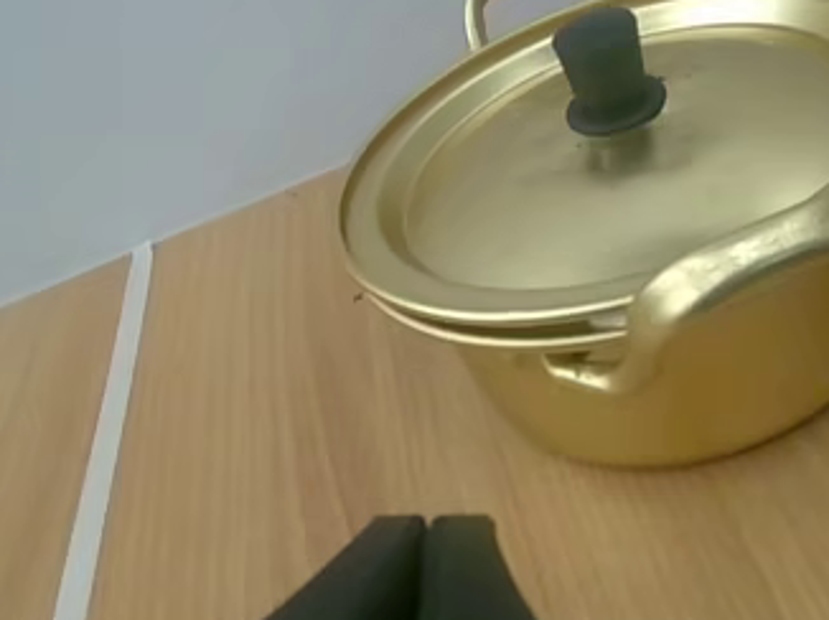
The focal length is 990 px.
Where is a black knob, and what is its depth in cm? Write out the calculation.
Location: (598, 47)
Edge pixels: (585, 13), (624, 128)
Size in pixels = sqrt((624 - 585)^2 + (128 - 13)^2) = 121 px
Real size ≈ 3.2 cm
Depth = focal length * real size / size in pixels = 990 * 3.2 / 121 = 26.2 cm
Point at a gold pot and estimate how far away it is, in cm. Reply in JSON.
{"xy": [751, 186], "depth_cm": 23.4}
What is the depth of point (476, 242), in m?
0.253
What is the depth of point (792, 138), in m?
0.244
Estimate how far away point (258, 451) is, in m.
0.336
